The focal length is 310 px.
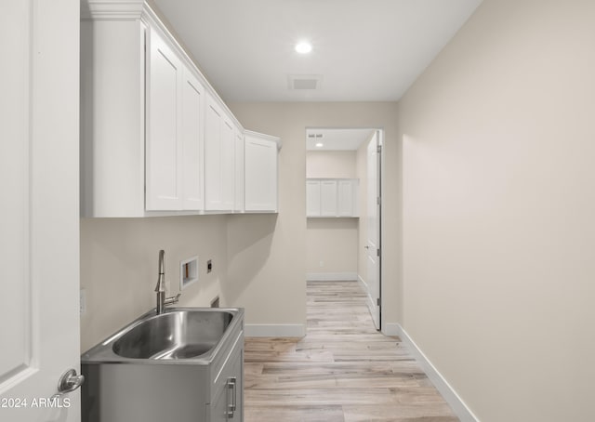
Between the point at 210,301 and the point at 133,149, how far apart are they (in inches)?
82.1

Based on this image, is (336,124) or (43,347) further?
(336,124)

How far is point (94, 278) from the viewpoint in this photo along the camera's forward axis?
1329 millimetres

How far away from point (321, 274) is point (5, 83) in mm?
5752

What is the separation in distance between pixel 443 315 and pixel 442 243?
0.54 meters

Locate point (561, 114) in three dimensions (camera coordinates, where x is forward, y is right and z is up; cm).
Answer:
(128, 111, 40)

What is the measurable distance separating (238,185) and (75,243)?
1722 mm

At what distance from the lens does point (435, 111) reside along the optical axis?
2455 mm

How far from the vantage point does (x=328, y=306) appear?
181 inches

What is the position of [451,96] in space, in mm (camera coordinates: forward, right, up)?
(2205, 1111, 829)

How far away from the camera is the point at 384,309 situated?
348 cm

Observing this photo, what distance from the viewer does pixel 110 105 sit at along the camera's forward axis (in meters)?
1.12

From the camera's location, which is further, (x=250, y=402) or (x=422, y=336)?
(x=422, y=336)

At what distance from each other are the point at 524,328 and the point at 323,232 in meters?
4.70

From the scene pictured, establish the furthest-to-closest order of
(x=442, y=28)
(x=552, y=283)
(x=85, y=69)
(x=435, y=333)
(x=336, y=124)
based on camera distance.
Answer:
(x=336, y=124), (x=435, y=333), (x=442, y=28), (x=552, y=283), (x=85, y=69)

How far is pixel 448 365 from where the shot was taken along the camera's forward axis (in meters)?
2.26

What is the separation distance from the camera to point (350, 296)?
16.8 feet

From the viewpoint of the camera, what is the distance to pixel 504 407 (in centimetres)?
164

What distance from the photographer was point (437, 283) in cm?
244

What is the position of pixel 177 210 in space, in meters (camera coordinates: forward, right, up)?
(1.42, -0.56, 0.00)

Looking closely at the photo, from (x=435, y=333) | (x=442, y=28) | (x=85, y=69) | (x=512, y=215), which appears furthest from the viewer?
(x=435, y=333)

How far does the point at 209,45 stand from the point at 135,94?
144cm

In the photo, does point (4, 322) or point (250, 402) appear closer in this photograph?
point (4, 322)
